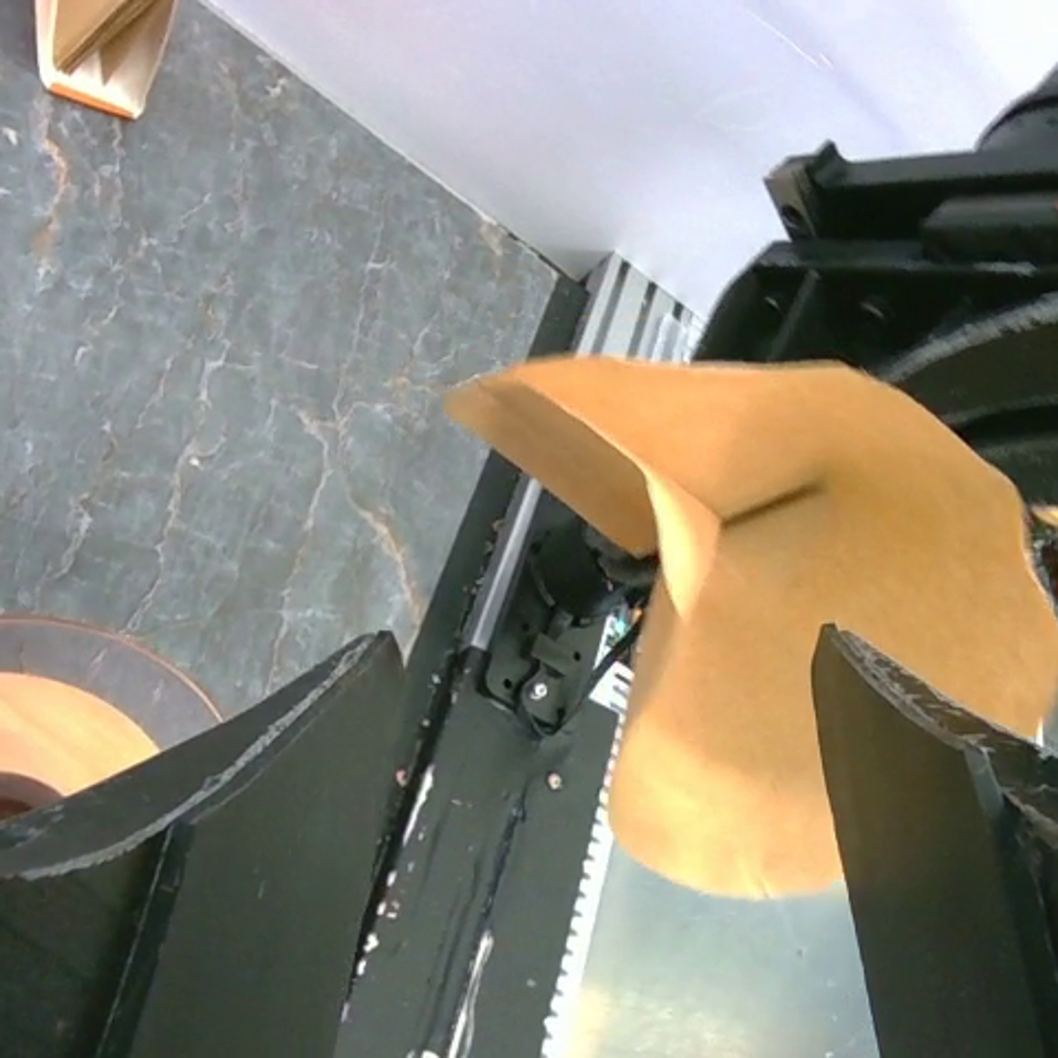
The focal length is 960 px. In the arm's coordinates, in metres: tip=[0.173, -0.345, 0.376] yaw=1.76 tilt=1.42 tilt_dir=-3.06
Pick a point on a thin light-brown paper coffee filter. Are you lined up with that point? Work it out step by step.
Thin light-brown paper coffee filter: pixel (825, 516)
Spot straight below the gripper: (117, 905)
Offset right in the image ≈ 0.041 m
Offset up in the image ≈ 0.031 m
Image right, in the arm's axes = (cos(yaw), sin(yaw)) = (cos(1.76), sin(1.76)) = (-0.188, 0.982)
Image up, in the arm's axes = (-sin(yaw), cos(yaw)) = (-0.982, -0.188)
Move = offset right · image right + offset up · image up = 0.041 · (-0.188, 0.982) + 0.031 · (-0.982, -0.188) = (-0.038, 0.034) m
New position = tip + move = (0.173, -0.345) + (-0.038, 0.034) = (0.135, -0.311) m
Length of the move = √((-0.038)² + 0.034²) = 0.051 m
Lined up (within 0.02 m)? 0.051 ≥ 0.02, so no
